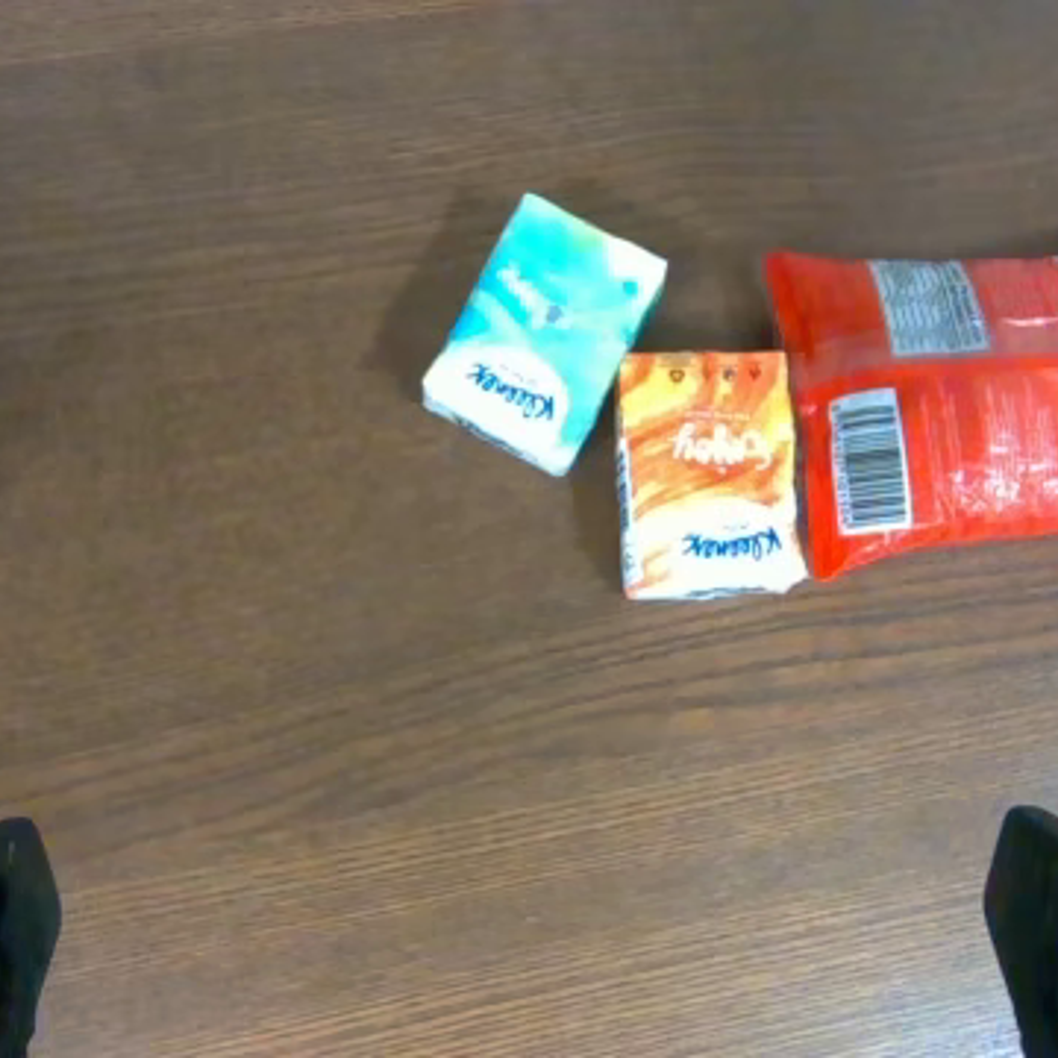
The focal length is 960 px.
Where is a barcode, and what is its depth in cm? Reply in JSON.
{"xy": [868, 430], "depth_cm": 29.3}
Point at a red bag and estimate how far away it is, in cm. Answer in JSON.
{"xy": [1012, 409], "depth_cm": 29.4}
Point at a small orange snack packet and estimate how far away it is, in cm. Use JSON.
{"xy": [706, 409], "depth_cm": 29.5}
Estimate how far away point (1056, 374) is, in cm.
29.8
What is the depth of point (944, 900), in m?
0.296
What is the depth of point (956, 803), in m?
0.304
